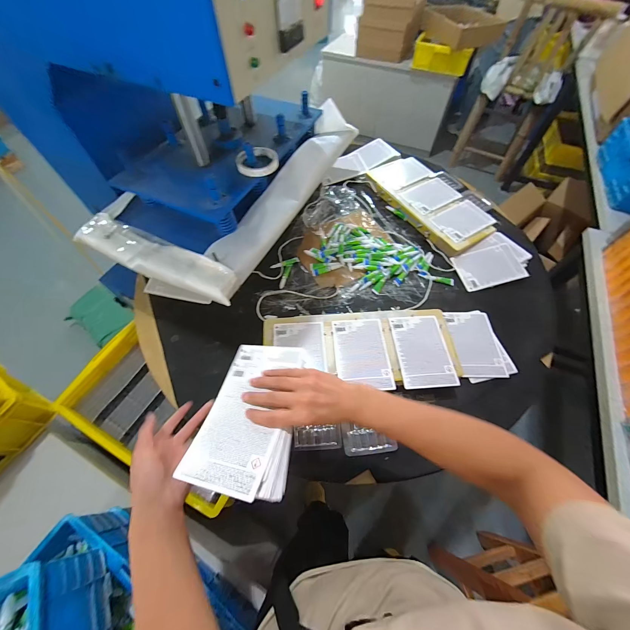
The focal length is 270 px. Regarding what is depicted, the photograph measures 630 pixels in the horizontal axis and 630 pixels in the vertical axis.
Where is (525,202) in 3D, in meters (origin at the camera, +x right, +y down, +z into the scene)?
(1.099, -0.587, 1.412)

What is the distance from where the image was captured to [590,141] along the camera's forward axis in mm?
1129

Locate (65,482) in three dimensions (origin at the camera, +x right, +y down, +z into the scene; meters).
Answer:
(-0.662, 0.446, 0.721)

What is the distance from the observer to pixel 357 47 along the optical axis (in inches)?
81.65

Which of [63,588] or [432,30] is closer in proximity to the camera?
[63,588]

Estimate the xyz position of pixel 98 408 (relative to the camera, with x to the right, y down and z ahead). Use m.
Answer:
(-0.630, 0.271, 0.789)

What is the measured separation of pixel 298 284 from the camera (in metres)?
0.73

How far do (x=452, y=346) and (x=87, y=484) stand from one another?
1.02 m

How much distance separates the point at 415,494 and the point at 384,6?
9.565ft

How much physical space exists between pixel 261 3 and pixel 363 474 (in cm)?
77.5

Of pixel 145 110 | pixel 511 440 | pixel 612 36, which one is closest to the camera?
pixel 511 440

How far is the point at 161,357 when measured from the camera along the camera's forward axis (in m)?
0.63

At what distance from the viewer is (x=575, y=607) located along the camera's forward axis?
19.2 centimetres

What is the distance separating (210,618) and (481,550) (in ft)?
4.02

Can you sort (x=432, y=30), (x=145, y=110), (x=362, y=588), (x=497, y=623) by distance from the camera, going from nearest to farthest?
1. (x=497, y=623)
2. (x=362, y=588)
3. (x=145, y=110)
4. (x=432, y=30)

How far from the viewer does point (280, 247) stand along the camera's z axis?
2.624ft

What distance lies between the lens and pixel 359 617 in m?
0.32

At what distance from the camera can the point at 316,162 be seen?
0.72 meters

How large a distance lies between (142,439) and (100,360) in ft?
2.10

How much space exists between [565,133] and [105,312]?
10.469 ft

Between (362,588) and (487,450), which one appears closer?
(487,450)

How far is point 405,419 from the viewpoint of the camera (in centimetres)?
35.9

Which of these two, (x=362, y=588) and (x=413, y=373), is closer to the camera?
(x=362, y=588)
